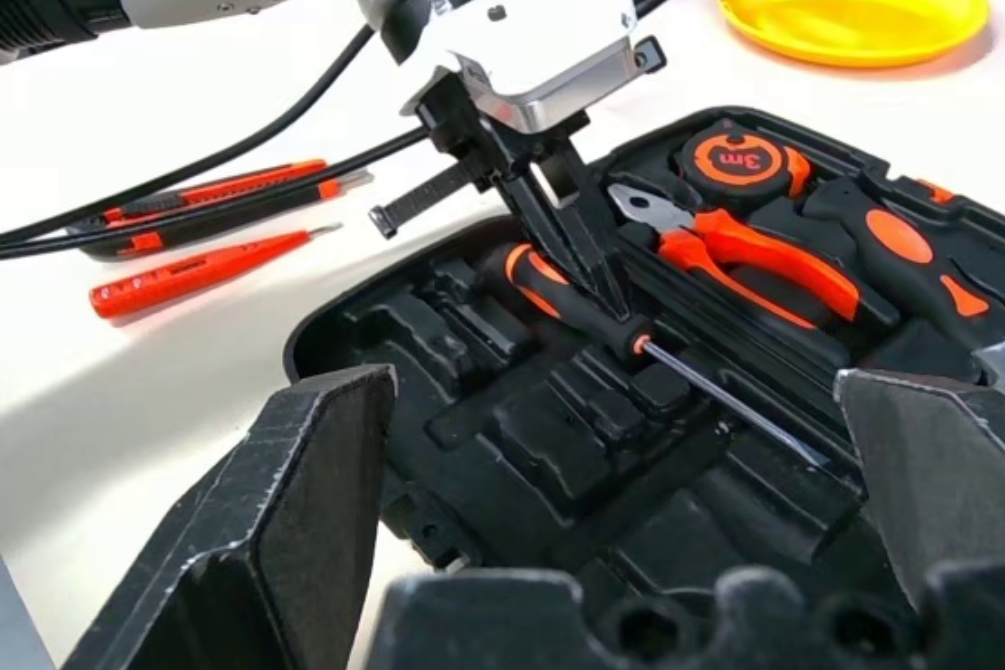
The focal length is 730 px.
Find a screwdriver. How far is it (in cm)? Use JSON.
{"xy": [618, 325], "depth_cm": 28.6}
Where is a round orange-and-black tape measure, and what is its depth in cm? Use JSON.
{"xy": [739, 160], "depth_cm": 36.3}
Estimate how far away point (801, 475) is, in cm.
24.7
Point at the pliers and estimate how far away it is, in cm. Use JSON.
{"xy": [783, 259], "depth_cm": 31.2}
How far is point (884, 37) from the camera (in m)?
0.50
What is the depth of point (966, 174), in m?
0.38
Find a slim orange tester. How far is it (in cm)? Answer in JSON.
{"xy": [189, 276], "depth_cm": 34.7}
